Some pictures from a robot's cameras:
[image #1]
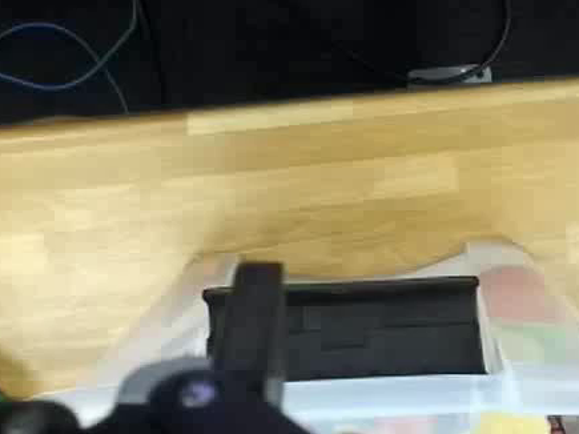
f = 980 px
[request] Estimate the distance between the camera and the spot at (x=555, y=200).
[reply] 61.2 cm
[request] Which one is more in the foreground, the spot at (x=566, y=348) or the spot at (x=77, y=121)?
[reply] The spot at (x=566, y=348)
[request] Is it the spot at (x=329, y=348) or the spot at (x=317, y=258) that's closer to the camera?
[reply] The spot at (x=329, y=348)
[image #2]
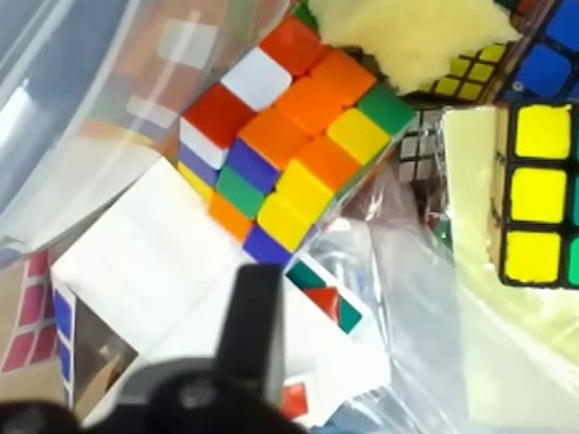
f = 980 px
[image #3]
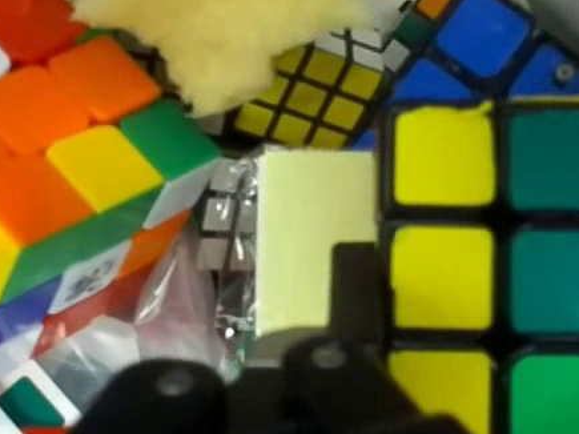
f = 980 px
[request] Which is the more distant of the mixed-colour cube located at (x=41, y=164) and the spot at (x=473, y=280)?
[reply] The mixed-colour cube located at (x=41, y=164)
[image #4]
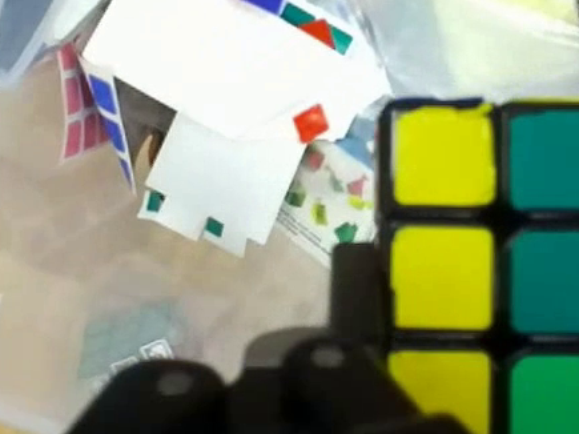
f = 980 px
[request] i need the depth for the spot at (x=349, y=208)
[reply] 46.2 cm
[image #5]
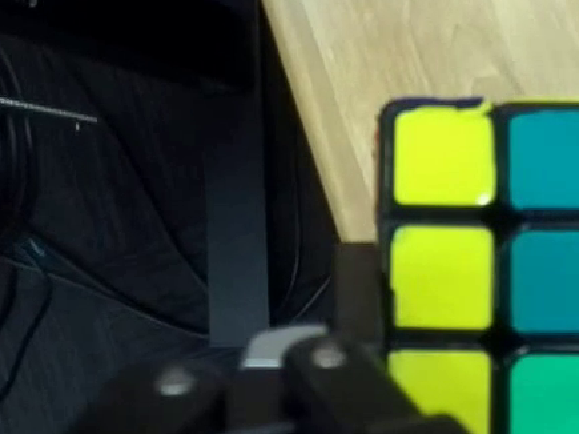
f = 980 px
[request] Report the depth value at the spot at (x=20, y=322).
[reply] 117.3 cm
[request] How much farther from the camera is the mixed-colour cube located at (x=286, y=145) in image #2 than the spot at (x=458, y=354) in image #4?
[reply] 17.5 cm
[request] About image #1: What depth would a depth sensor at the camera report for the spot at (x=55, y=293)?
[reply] 65.6 cm
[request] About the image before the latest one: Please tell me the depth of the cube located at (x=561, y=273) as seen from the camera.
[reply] 14.3 cm
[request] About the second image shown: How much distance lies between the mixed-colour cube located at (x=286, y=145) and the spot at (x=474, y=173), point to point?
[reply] 6.8 cm
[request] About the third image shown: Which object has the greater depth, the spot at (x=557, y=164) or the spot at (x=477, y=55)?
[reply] The spot at (x=477, y=55)
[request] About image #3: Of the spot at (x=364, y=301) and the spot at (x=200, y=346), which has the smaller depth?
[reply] The spot at (x=364, y=301)
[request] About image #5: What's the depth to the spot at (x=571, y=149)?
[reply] 15.4 cm
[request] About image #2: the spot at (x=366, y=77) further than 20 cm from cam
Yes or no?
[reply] Yes
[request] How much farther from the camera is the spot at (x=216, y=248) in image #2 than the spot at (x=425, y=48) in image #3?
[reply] 16.8 cm
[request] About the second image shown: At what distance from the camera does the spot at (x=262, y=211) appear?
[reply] 33.8 cm
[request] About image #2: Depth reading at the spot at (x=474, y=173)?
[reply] 33.7 cm
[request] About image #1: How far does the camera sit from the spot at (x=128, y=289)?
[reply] 65.2 cm
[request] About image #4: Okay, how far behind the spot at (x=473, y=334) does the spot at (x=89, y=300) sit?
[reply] 23.6 cm
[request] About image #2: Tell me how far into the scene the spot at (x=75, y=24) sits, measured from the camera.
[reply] 20.7 cm
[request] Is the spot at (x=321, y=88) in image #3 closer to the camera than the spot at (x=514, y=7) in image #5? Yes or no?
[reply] Yes
